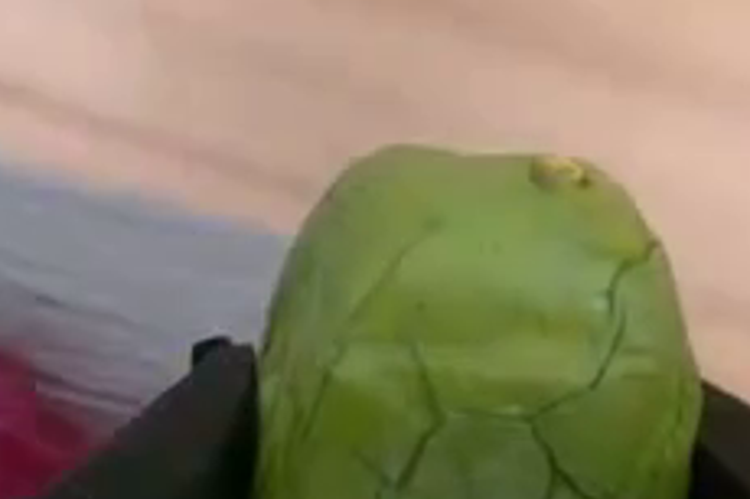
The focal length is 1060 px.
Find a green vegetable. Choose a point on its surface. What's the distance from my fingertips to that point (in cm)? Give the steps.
Where the fingertips would meet: at (445, 380), depth: about 10.9 cm
Green vegetable: at (484, 389), depth: about 7.7 cm
Ahead = object depth - fingertip depth = 7.7 - 10.9 = -3.2 cm
Right of the fingertips: about 0.0 cm
Down from the fingertips: about -0.5 cm
Total distance = sqrt(ahead^2 + right^2 + down^2) = sqrt((-3.2)^2 + 0.0^2 + (-0.5)^2) = 3.2 cm
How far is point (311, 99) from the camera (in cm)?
19.9
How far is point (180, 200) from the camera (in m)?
0.204
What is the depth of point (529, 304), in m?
0.078
